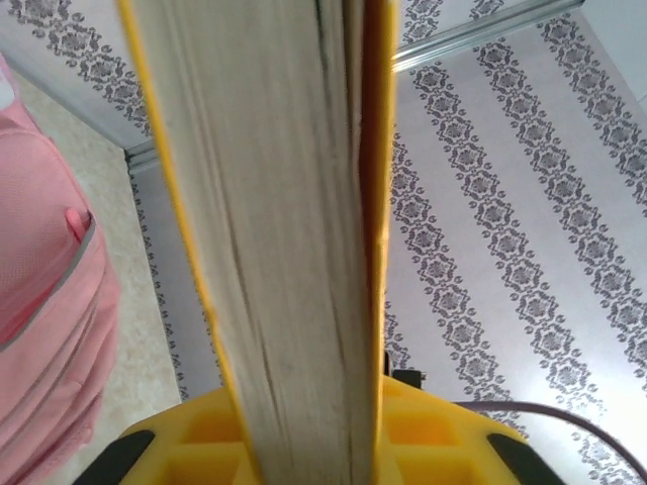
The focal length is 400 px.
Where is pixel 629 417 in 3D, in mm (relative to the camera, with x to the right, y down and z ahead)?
(506, 279, 638)

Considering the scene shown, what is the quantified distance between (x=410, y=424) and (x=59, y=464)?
1.158 ft

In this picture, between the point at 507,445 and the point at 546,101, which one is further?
the point at 546,101

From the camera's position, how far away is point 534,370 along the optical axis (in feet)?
2.188

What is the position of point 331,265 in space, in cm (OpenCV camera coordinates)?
(0.2, 0.2, 5.0)

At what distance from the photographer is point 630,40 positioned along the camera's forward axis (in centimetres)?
74.2

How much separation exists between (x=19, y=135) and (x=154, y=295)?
1.338ft

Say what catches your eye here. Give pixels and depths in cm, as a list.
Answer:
- yellow book (284,254): 4.9 cm

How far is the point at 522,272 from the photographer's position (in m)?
0.699

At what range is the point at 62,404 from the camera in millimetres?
312

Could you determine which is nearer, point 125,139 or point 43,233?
point 43,233

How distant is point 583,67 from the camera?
757mm

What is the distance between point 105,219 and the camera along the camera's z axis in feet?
1.970

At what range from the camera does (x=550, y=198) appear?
71.7 cm

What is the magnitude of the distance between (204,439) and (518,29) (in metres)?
0.950

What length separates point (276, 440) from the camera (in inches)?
2.24

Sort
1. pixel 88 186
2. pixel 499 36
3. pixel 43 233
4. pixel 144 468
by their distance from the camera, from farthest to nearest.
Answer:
1. pixel 499 36
2. pixel 88 186
3. pixel 43 233
4. pixel 144 468

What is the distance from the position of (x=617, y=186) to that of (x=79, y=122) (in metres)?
0.922
